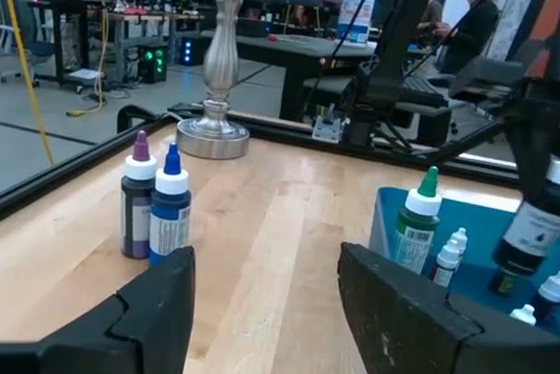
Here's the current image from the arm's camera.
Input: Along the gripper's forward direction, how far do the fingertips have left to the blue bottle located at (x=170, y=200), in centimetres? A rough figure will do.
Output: 20
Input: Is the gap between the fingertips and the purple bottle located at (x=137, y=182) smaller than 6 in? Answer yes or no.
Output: No.
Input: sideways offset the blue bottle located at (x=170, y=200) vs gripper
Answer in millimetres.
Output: 59 to the left
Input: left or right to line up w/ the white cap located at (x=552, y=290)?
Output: right
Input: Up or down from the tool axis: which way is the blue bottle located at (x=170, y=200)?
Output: down
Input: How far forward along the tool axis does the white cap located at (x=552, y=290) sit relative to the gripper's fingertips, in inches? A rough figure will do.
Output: 7
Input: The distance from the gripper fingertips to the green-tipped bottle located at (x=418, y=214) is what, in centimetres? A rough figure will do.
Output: 26
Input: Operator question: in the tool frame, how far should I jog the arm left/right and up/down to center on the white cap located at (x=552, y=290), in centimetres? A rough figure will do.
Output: 27 to the right and 14 down
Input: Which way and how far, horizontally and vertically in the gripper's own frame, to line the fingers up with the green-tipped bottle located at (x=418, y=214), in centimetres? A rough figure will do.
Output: 15 to the right and 8 down
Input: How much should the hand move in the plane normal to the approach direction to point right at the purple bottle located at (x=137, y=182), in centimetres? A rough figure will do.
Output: 9 to the left and 6 down
